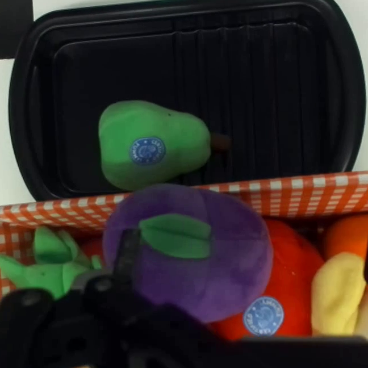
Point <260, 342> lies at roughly 9.5 cm from the camera.
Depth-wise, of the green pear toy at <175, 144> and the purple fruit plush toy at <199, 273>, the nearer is the purple fruit plush toy.
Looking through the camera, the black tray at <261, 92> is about 32.1 cm away.
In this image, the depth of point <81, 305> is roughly 11.2 cm.
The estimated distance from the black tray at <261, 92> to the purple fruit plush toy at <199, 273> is 19.3 cm.
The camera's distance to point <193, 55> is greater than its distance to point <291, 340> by 22.9 cm.
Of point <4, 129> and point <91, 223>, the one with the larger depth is point <4, 129>.
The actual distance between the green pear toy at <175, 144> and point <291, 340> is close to 19.2 cm.
